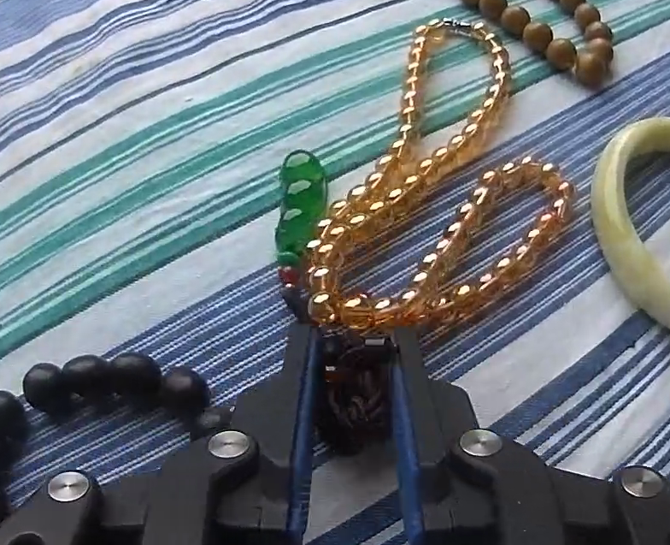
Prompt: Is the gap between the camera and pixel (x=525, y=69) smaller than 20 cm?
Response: Yep.

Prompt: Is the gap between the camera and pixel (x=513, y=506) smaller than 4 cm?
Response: Nope.

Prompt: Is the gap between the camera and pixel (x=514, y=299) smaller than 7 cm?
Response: Nope.

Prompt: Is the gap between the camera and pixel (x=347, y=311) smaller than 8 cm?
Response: Nope.

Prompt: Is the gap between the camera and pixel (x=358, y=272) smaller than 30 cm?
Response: Yep.

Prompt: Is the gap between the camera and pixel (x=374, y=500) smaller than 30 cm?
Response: Yep.

